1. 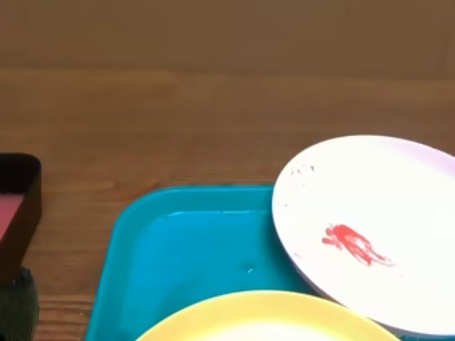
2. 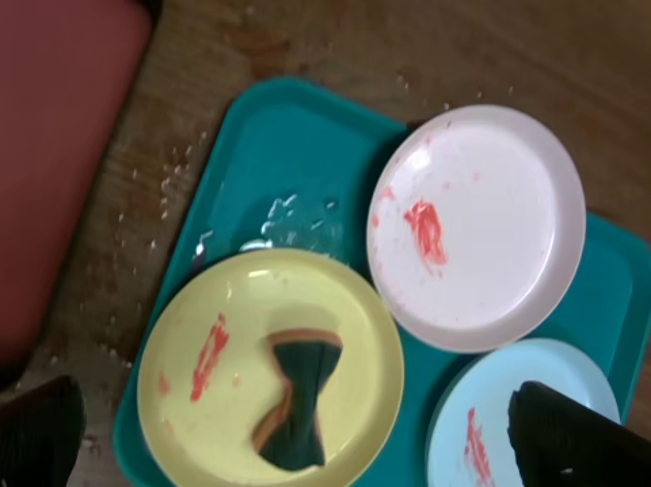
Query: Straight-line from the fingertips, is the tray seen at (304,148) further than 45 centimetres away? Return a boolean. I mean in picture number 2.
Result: false
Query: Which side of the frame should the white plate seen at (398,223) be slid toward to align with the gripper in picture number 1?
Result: left
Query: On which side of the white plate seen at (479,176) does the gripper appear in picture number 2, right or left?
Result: left
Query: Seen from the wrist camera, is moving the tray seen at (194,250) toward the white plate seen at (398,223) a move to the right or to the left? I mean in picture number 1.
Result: right
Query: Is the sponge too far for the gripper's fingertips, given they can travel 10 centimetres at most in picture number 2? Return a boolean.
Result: true
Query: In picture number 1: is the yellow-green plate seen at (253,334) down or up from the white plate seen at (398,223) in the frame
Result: down
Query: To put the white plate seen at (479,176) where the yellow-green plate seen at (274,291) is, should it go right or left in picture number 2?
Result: left
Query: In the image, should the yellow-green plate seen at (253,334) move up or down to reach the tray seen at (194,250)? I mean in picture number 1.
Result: up
